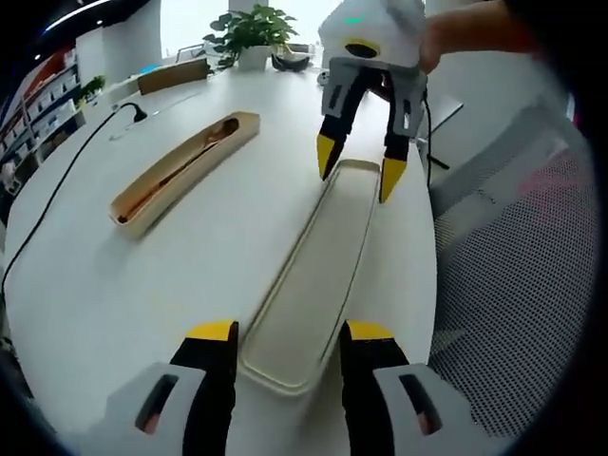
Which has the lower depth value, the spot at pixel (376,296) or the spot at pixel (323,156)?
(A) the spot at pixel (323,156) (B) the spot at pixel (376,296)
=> B
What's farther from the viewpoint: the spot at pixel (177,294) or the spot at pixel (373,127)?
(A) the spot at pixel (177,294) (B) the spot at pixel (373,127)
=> B
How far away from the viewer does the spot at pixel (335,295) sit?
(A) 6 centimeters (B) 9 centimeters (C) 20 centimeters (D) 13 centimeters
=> D
